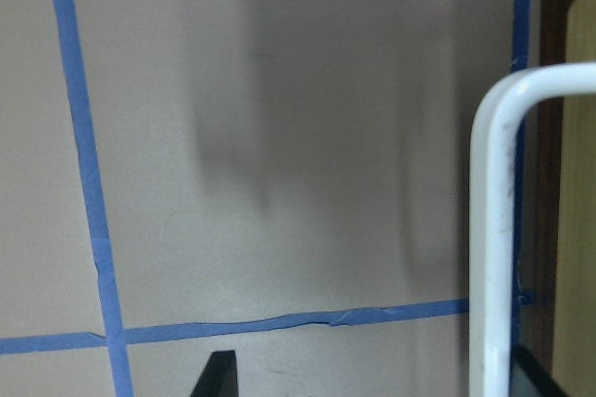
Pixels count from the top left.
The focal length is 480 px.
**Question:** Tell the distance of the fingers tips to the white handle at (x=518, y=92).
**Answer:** 10.5 cm

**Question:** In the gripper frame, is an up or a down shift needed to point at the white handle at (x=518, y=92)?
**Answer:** up

